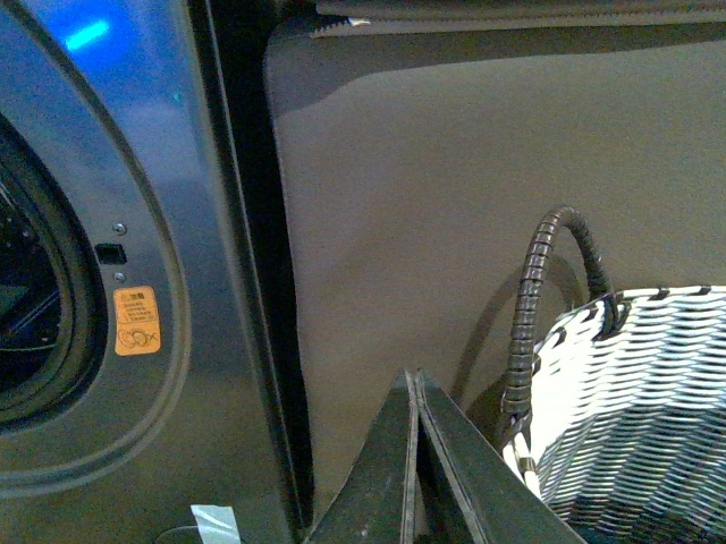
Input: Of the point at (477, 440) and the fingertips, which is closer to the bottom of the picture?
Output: The point at (477, 440)
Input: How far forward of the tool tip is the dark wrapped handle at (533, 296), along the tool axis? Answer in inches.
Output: Approx. 3.6 inches
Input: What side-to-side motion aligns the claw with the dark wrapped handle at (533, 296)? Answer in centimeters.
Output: 6.6 centimeters right
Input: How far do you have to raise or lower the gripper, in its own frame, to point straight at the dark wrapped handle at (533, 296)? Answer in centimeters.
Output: 3.6 centimeters down
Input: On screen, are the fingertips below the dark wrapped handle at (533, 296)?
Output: Yes
